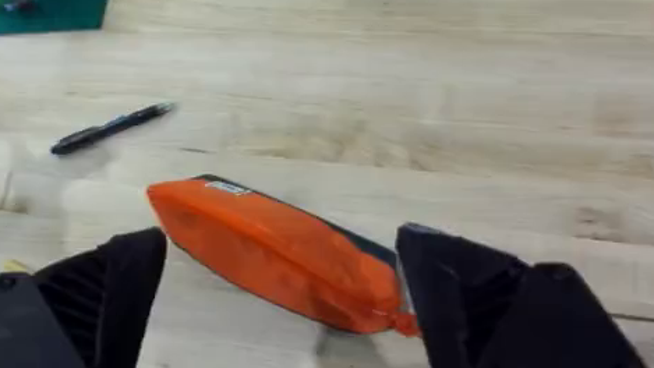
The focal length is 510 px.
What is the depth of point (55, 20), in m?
0.62
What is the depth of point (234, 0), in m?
0.56
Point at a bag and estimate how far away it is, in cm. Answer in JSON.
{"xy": [272, 250], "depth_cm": 38.0}
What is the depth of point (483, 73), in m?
0.47
